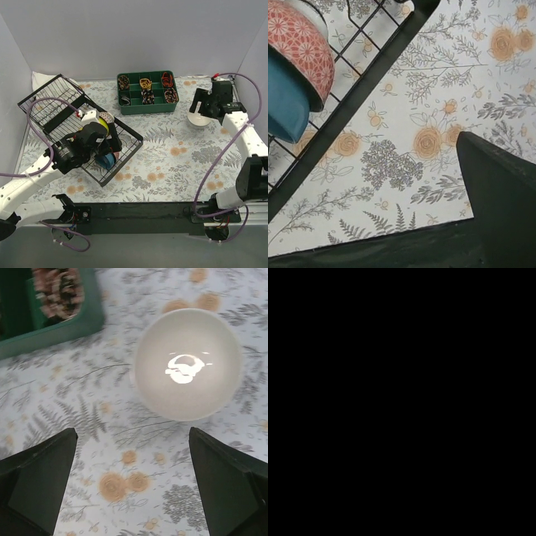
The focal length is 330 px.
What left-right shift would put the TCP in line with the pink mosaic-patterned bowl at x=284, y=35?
Left 5.3 cm

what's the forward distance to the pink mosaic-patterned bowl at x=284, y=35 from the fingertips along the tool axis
9.0 cm

